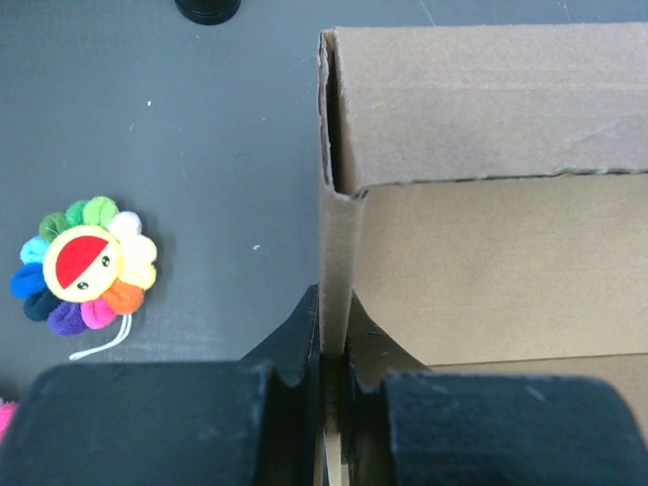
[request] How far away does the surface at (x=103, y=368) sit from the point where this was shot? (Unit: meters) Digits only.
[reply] 0.034
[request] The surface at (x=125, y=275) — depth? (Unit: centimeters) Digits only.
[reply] 20.0
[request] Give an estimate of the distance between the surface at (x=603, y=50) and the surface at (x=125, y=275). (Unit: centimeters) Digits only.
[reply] 20.8
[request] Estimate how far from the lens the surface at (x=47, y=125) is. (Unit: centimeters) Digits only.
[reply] 22.3
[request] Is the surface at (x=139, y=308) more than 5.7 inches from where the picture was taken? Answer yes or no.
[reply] Yes
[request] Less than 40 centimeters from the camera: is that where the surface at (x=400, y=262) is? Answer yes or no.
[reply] Yes
